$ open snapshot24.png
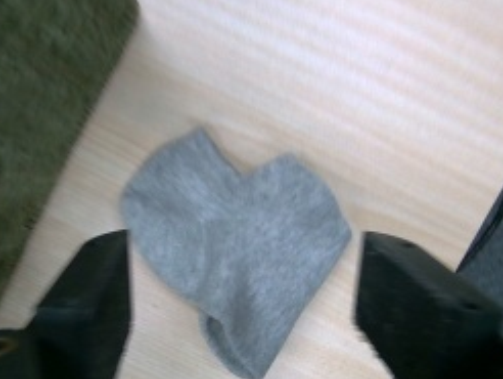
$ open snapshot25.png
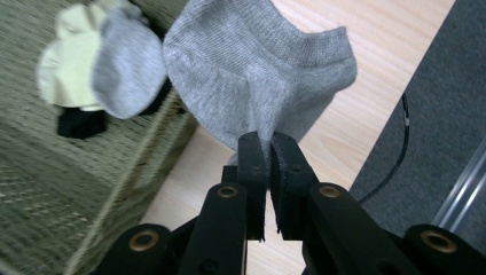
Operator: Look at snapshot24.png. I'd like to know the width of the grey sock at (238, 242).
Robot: approx. 8.6 centimetres
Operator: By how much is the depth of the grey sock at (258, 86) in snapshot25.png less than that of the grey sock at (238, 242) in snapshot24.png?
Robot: 8.4 centimetres
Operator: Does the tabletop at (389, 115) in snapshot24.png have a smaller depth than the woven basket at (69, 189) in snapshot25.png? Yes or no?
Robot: yes
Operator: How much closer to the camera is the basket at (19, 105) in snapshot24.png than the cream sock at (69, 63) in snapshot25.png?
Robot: 12.7 centimetres
